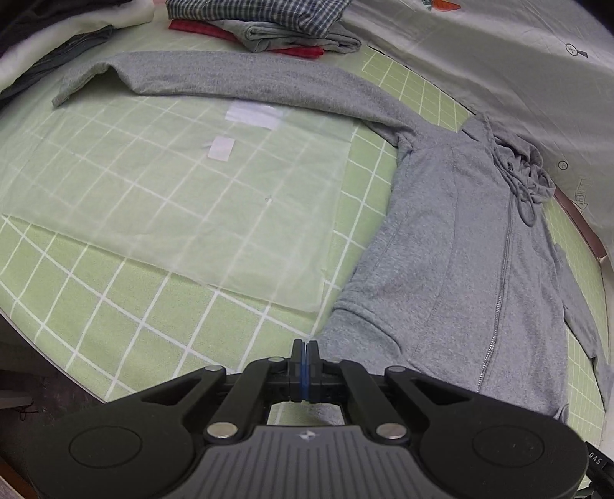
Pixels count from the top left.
[request] Work out how much farther the thin translucent sheet at (172, 200) lies from the camera than point (249, 424) does. Report lengths in cm.
[reply] 15.0 centimeters
[request] Depth to point (528, 209), please. Report lengths in cm.
[reply] 37.0 centimeters
[request] Who is nearer to the camera, point (264, 232) or point (377, 153)?
[reply] Point (264, 232)
[request] Out of point (392, 121) and point (359, 368), which one is the farther away?
[reply] Point (392, 121)
[request] I want to know how far point (487, 109) is from the camera. Report lengths in cm.
[reply] 45.6 centimeters
